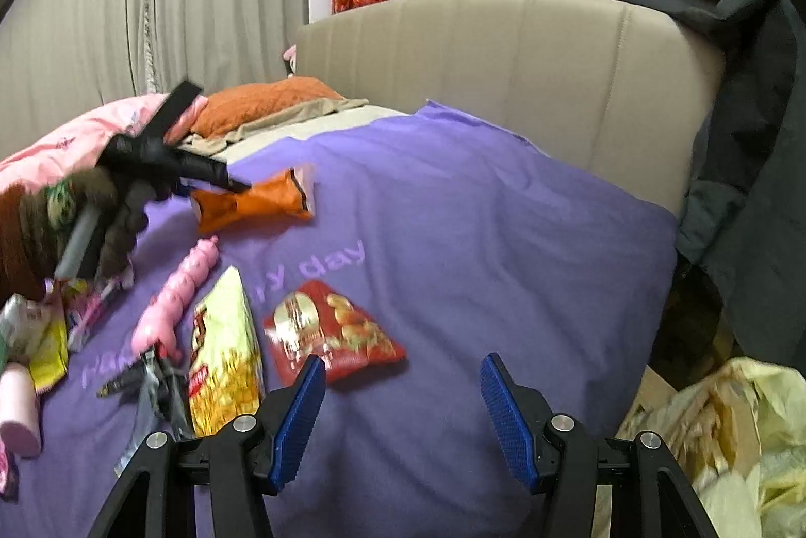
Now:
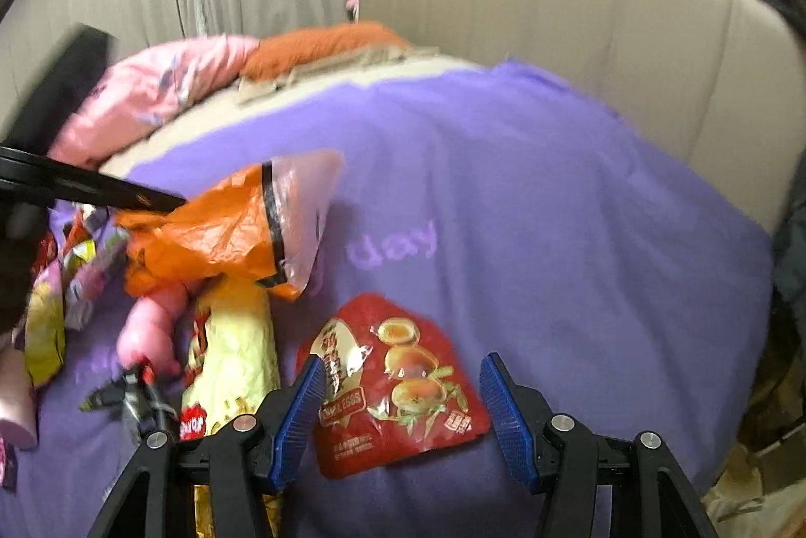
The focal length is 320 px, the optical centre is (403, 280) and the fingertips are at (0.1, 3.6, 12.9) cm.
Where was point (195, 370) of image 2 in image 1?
[197, 349]
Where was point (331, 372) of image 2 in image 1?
[295, 320]
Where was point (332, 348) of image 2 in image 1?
[294, 305]
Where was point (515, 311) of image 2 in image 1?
[422, 291]
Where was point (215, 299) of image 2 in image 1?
[208, 300]
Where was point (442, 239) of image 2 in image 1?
[368, 252]
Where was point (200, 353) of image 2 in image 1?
[201, 337]
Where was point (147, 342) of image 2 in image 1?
[159, 331]
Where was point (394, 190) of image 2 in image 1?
[332, 223]
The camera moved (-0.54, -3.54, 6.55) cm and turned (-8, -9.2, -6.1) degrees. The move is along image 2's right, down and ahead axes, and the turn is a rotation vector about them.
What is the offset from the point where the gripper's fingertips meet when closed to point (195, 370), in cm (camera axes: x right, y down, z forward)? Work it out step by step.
In image 1: (197, 349)
Lens distortion: too large to triangulate
Depth ≈ 11.7 cm
Right of the camera ≈ -9.4 cm
Down from the camera ≈ 4.0 cm
From the fingertips = (right, down, depth) − fingertips = (-9.4, 4.0, 11.7) − (0.1, 3.6, 12.9) = (-9.5, 0.4, -1.2) cm
Between the fingers? no
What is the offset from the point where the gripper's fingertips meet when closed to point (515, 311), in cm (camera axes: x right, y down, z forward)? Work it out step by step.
In image 1: (422, 291)
Lens distortion: small
Corrected for the turn = (422, 291) rotated by (8, 9.2, 6.1) degrees = (476, 251)
Shift in y = 251 − 311 = -60 px
Pixels from centre = 251 − 280 = -29 px
Depth = (focal length × move down − pixels from centre × move ahead) ÷ shift = (320 × (-3.54) − (-29) × 6.55) ÷ (-60) = (-1132.8 − (-189.95)) ÷ (-60) = -942.85 ÷ (-60) = 15.7 cm
Right of the camera ≈ 5.8 cm
Down from the camera ≈ 1.6 cm
From the fingertips = (right, down, depth) − fingertips = (5.8, 1.6, 15.7) − (0.1, 3.6, 12.9) = (5.7, -2.0, 2.8) cm
Between the fingers? no
